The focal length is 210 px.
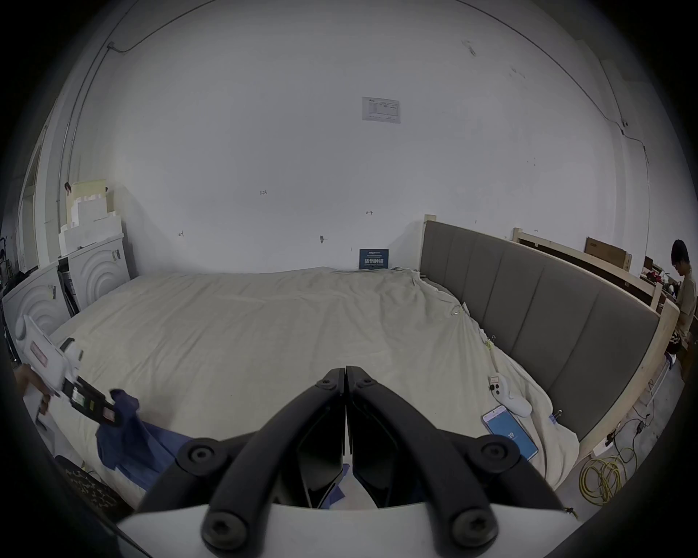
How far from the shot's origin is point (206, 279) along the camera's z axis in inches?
39.89

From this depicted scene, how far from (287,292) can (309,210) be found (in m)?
0.516

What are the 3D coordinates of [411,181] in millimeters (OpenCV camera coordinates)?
(367, -577, 1096)

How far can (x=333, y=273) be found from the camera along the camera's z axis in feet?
3.658

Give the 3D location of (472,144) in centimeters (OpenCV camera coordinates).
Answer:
(80.6, -89.2, 100.9)

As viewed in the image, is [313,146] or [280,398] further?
[313,146]

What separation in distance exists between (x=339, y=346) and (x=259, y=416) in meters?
0.283

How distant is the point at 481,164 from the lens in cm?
106.0

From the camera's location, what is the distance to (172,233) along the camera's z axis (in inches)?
41.87

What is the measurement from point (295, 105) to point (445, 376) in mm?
1423

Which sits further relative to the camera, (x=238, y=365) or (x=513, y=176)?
(x=513, y=176)

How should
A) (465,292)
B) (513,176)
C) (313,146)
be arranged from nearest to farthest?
(465,292), (313,146), (513,176)

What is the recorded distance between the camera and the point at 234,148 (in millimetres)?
939

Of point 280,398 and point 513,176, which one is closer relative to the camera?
point 280,398

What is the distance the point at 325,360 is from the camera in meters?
0.497

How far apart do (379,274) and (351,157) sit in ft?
2.222

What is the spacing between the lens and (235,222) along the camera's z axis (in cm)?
109.6

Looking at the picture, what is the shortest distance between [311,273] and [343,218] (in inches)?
14.34

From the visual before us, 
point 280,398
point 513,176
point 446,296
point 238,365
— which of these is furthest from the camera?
point 513,176

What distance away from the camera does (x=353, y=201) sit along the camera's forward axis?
111.9 centimetres

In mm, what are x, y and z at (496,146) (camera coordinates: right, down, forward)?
(1038, -941, 1007)

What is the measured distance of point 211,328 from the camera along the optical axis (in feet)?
1.919

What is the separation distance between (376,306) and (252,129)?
1188mm
